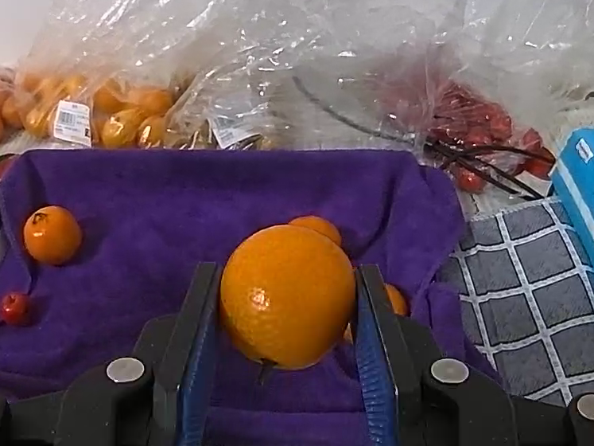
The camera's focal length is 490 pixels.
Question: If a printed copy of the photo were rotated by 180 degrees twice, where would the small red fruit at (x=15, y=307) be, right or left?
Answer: Left.

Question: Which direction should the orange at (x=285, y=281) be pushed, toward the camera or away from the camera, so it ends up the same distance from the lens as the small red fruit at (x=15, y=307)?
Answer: Away from the camera.

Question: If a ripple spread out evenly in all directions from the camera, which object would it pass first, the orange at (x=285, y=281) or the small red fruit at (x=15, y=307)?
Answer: The orange.

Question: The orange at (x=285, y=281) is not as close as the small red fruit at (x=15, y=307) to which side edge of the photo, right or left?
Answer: Left.

